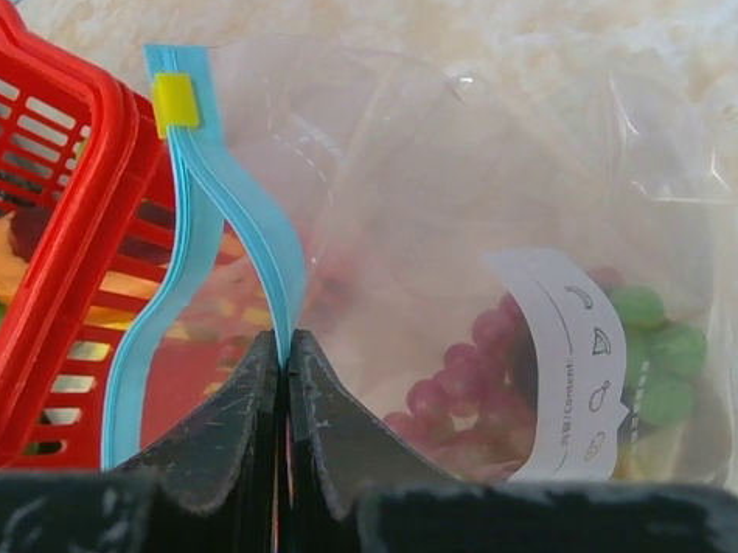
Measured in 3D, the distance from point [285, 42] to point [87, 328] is 0.32 m.
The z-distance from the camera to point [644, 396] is 0.34 m.
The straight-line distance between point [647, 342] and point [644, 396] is 0.03 m.
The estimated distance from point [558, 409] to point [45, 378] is 0.18 m.
